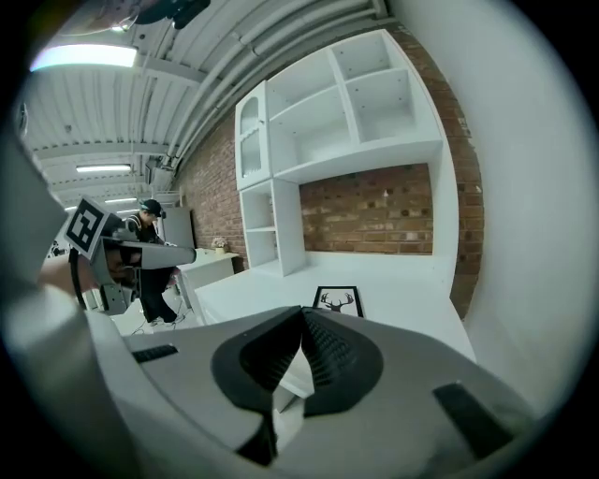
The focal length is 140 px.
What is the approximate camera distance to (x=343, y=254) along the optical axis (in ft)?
2.457

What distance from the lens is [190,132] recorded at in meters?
1.455

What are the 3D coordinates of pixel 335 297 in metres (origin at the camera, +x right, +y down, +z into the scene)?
(0.128, 0.212, 0.471)

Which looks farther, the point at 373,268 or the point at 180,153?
the point at 180,153

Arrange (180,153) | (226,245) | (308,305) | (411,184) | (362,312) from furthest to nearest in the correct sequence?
1. (180,153)
2. (226,245)
3. (411,184)
4. (308,305)
5. (362,312)

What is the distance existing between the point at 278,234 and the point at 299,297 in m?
0.319

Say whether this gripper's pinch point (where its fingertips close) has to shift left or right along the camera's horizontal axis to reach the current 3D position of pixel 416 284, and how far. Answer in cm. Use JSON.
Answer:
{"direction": "right", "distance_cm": 46.3}

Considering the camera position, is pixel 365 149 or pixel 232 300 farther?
pixel 232 300

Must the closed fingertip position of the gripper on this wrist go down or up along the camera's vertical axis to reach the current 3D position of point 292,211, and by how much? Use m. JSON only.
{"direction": "up", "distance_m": 0.196}

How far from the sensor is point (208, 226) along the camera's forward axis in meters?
1.876

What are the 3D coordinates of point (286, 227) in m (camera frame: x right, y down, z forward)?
(-0.065, -0.050, 0.740)

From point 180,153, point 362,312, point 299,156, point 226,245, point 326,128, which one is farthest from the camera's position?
point 180,153

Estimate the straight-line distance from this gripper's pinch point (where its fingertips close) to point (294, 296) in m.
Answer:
0.449

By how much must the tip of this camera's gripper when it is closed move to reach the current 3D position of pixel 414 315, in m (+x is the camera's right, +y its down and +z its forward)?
(0.332, 0.169, 0.197)

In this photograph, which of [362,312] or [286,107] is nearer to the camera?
[362,312]

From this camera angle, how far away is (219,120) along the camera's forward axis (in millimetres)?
1411

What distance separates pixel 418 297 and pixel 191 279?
1.491m

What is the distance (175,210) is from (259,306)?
2.653 m

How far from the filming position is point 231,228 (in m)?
1.500

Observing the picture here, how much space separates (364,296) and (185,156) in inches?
138.06

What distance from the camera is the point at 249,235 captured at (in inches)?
33.74

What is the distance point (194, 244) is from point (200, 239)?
1.500ft

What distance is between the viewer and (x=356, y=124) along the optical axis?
0.404m

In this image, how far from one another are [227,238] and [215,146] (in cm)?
122.4

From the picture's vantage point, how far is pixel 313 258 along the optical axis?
2.818 feet

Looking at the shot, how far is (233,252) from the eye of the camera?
1.553 meters

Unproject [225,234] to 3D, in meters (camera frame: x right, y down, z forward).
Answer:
(-0.904, -0.036, 1.607)
